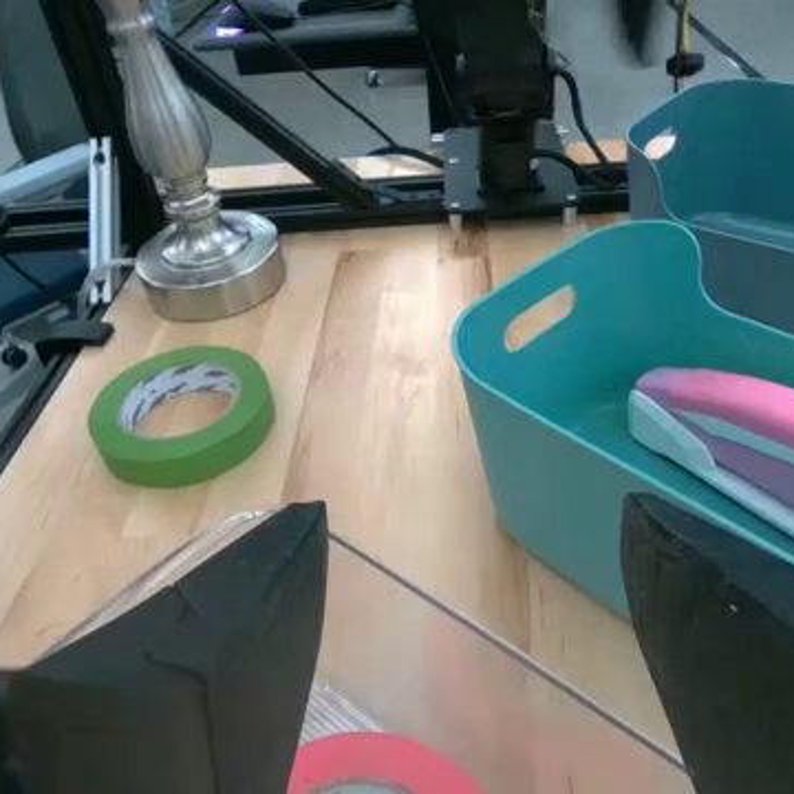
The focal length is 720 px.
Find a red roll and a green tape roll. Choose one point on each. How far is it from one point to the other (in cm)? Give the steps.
Red roll: at (347, 757), depth ≈ 28.3 cm
Green tape roll: at (186, 459), depth ≈ 44.0 cm
Difference across the image ≈ 15.5 cm
Depth difference = 44.0 − 28.3 = 15.7 cm
Straight-line distance = √(difference across the image² + depth difference²) = √(15.5² + 15.7²) = 22.1 cm
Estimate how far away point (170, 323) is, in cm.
59.9
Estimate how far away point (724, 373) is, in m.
0.392
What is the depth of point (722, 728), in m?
0.078
